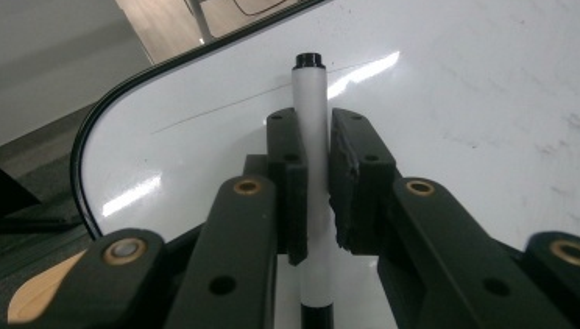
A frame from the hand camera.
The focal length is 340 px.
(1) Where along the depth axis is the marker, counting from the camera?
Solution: 10.7 centimeters
